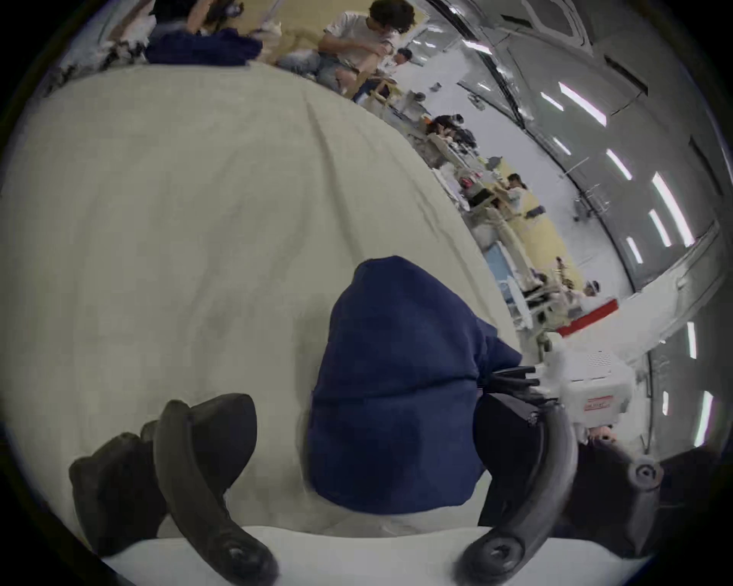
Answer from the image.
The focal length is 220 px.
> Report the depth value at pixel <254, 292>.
It's about 14.9 cm away.
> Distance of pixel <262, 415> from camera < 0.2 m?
yep
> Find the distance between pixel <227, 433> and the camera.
Estimated at 6.1 cm.
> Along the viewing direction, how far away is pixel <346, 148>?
Roughly 36.7 cm from the viewpoint.
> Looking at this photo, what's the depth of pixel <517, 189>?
257.8 cm, roughly.
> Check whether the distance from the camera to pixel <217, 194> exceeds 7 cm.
yep
